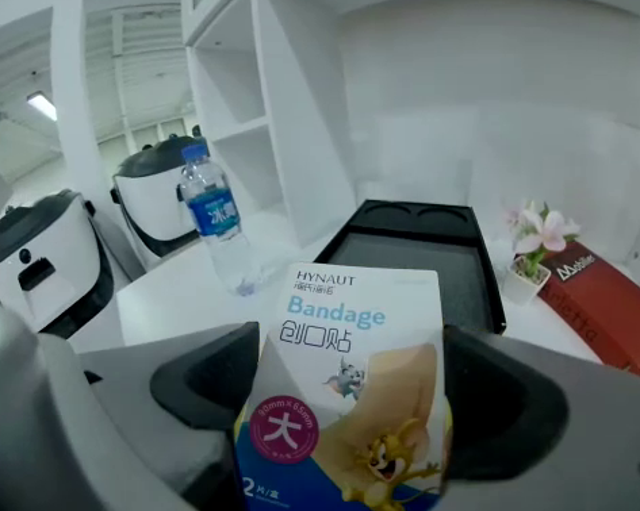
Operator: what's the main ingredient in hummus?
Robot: Chickpeas
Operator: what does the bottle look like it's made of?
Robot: It looks like clear plastic.
Operator: Distance from camera: which is greater, the small package at (341, 341) or pixel (313, 102)?
Robot: Pixel (313, 102).
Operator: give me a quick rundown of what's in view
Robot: The gripper has a box of bandages with cartoon characters on it between its jaws. Behind it on a white surface are a bottle, a black tray, a small potted plant with pale pink flowers and a red box. White shelving stands at the back, with white and black machines off to the left.
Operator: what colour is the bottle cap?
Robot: Blue
